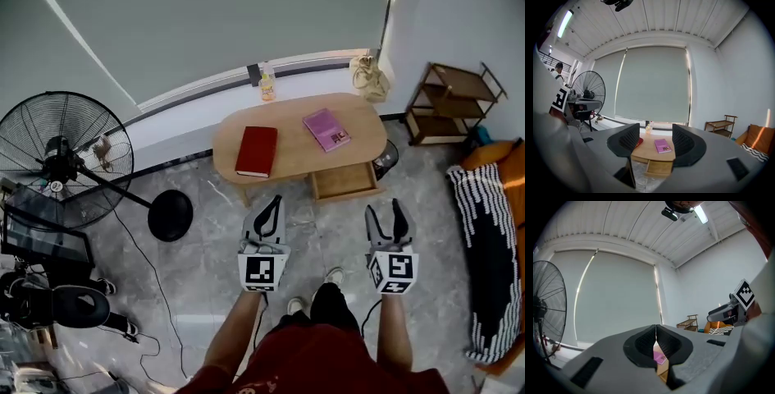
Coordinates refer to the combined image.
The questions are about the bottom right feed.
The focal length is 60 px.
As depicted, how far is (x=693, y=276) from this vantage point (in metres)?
1.717

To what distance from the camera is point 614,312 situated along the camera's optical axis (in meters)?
0.861

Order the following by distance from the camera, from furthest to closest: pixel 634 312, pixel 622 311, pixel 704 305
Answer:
pixel 704 305 > pixel 634 312 > pixel 622 311

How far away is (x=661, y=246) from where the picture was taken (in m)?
1.434

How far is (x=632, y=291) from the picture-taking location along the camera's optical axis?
3.830ft

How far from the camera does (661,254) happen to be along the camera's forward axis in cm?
173.9

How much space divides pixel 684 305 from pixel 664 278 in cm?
112.2

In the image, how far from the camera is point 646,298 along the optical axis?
131.4 centimetres

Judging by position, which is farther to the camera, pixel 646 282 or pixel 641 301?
pixel 646 282

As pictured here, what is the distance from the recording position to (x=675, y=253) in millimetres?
1707

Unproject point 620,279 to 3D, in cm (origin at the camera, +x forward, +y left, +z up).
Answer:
(107.3, 72.4, 39.3)

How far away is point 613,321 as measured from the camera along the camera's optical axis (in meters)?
0.807

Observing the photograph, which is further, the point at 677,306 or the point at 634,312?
the point at 677,306

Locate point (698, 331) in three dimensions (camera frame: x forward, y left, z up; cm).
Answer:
(133.0, -136.2, -103.0)

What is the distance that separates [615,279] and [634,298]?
0.573 metres

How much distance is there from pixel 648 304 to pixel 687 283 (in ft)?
5.409

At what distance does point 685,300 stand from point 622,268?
220.9 cm

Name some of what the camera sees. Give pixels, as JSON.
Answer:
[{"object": "pink book", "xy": [659, 357]}]
